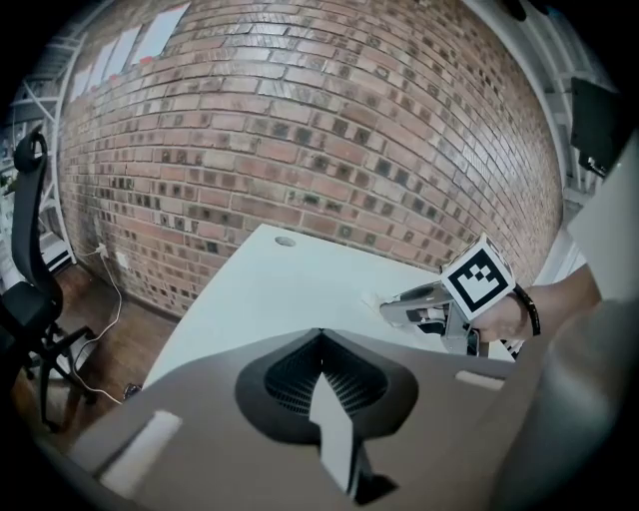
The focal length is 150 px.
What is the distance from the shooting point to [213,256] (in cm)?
51.3

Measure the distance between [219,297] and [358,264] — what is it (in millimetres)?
346

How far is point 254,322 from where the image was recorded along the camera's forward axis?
170 millimetres

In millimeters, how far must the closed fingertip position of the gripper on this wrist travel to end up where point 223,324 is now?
130

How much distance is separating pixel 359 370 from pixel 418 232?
2.016 ft

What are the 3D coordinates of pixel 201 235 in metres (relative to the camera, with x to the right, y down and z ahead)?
(-0.428, -0.074, 0.469)

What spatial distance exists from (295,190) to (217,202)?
0.262 meters

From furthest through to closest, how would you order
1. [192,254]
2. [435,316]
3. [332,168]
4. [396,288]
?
1. [192,254]
2. [332,168]
3. [396,288]
4. [435,316]

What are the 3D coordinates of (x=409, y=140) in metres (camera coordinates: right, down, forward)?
(0.296, -0.371, 0.369)

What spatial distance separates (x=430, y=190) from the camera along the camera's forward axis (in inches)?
17.66

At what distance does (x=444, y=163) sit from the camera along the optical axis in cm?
40.0

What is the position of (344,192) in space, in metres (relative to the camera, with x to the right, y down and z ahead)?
(0.085, -0.197, 0.446)

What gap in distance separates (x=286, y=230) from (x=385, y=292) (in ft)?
1.125

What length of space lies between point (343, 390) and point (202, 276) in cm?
69.9

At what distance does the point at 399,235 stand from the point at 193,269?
33.65 inches

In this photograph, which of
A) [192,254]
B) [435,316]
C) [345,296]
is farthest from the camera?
[192,254]

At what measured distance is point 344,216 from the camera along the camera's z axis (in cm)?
48.3

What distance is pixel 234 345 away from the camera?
0.135 metres

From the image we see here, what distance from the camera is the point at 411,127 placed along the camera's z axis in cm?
34.7

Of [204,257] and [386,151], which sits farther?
[204,257]

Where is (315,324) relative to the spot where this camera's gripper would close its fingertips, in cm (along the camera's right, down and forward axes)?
(-1.2, 4.5, 8.9)

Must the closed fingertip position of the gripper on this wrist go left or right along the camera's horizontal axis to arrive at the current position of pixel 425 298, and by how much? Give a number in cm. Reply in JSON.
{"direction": "right", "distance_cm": 14.6}

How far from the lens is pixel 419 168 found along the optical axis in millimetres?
412

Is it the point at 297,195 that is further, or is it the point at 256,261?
the point at 297,195

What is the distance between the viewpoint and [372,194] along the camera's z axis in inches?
17.80

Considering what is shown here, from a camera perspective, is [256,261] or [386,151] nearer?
[256,261]

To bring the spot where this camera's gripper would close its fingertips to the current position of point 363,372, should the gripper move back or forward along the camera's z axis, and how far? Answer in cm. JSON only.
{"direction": "back", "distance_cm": 4.7}
